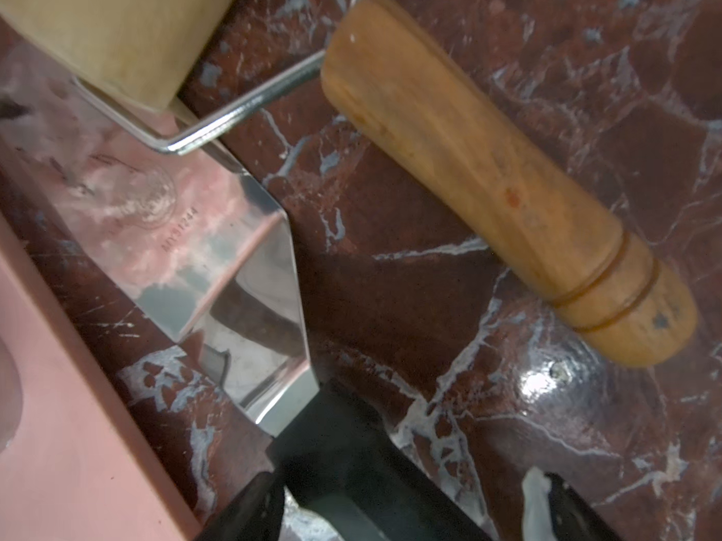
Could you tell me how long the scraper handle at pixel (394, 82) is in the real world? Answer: The physical length of the scraper handle at pixel (394, 82) comes to roughly 11.3 cm.
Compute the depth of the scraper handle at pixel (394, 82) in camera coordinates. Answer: The scraper handle at pixel (394, 82) sits 8.4 cm from the camera.
